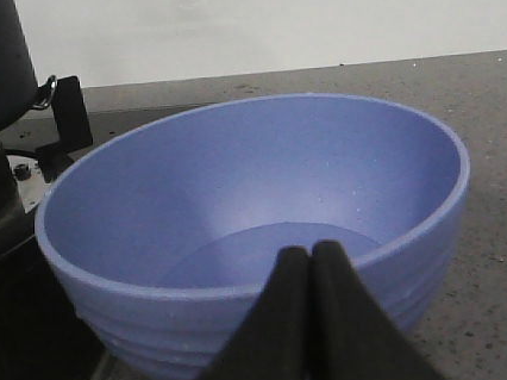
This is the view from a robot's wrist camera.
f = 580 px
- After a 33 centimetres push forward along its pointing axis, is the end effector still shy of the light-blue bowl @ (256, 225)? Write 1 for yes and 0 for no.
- 0
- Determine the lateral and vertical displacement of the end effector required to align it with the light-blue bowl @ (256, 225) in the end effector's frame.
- Shift 0.026 metres left and 0.072 metres down.
